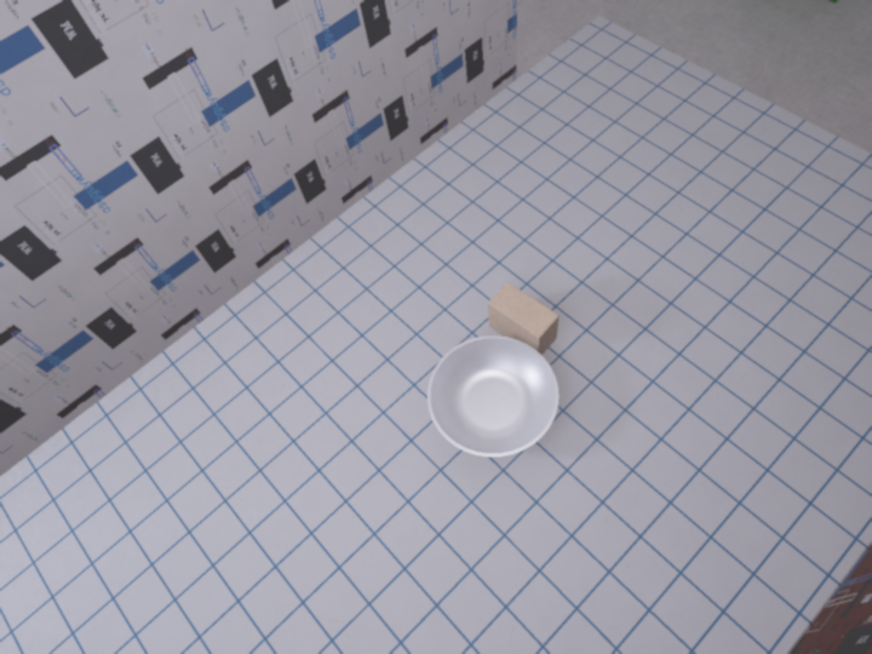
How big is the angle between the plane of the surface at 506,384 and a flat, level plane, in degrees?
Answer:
0 degrees
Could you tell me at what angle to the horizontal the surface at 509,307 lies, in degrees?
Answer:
1 degree
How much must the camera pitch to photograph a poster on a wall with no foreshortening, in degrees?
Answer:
60 degrees
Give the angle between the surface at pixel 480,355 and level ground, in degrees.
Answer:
46 degrees
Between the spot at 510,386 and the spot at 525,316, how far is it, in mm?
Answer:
78 mm
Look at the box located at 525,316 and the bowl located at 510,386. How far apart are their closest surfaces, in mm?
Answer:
4 mm
